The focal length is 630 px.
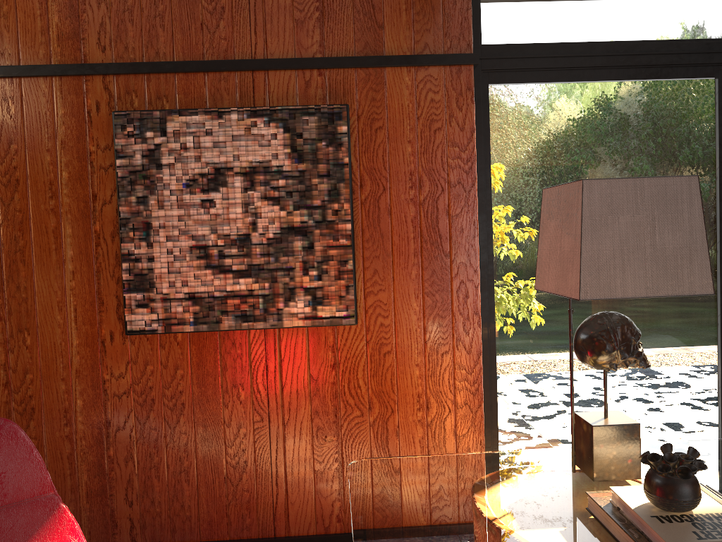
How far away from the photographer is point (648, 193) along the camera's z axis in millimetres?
1428

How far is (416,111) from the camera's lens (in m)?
2.52

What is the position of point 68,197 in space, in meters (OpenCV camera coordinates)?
(-1.16, -0.29, 2.47)

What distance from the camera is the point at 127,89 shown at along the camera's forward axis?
2.46 m

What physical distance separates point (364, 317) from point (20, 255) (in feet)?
4.54

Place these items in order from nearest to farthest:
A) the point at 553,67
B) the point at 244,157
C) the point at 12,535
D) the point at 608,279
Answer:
the point at 12,535
the point at 608,279
the point at 244,157
the point at 553,67

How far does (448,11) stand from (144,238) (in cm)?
150

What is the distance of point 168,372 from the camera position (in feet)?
8.27

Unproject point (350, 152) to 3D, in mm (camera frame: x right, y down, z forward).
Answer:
(-43, -467, 2458)

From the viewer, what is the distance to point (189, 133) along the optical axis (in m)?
2.41

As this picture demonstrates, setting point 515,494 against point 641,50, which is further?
point 641,50

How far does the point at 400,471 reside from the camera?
165 cm

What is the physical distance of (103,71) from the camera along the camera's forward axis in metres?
2.43

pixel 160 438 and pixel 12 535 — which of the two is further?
pixel 160 438

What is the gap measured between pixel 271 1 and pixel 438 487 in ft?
6.30

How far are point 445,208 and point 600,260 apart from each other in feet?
3.81

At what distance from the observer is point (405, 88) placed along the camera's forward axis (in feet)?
8.22

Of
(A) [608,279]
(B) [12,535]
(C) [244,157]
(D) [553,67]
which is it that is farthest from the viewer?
(D) [553,67]

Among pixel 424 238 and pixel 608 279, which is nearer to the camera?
pixel 608 279

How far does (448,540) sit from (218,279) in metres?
1.48

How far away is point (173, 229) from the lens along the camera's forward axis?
7.95ft

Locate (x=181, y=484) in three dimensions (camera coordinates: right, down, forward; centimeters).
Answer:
(-73, 87, 255)

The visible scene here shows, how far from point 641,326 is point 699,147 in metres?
0.80
